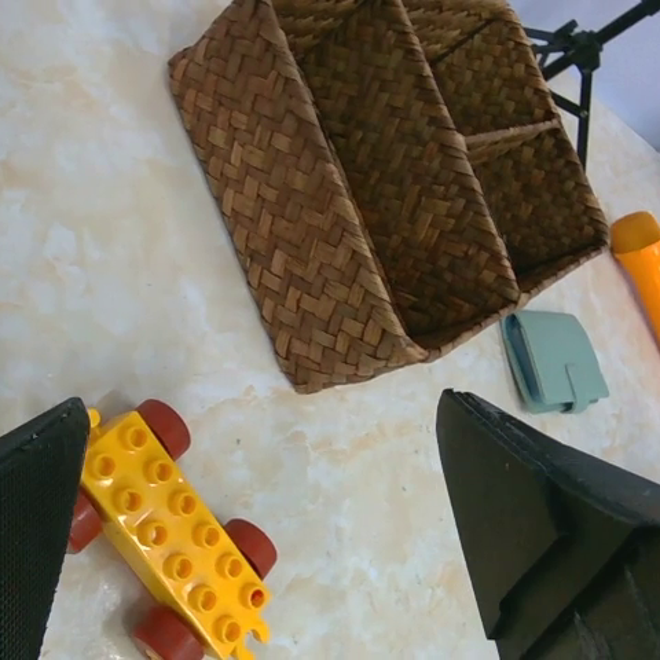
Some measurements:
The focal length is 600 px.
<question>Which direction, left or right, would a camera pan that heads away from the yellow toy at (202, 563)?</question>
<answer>Right.</answer>
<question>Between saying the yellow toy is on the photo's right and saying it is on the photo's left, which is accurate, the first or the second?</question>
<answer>The second.</answer>
